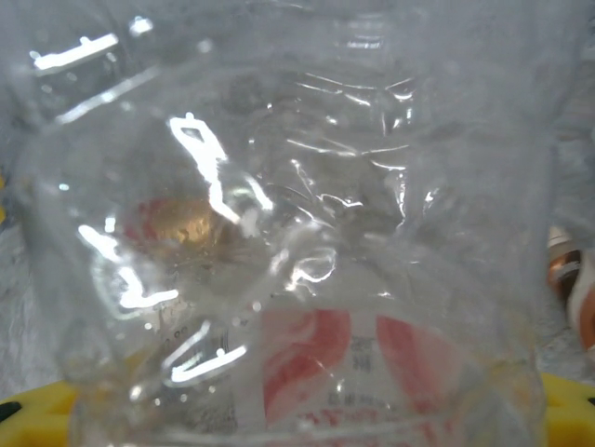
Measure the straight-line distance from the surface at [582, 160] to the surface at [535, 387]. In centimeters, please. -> 35.4 cm
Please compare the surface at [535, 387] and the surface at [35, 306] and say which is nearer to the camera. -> The surface at [535, 387]
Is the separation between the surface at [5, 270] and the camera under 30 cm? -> No
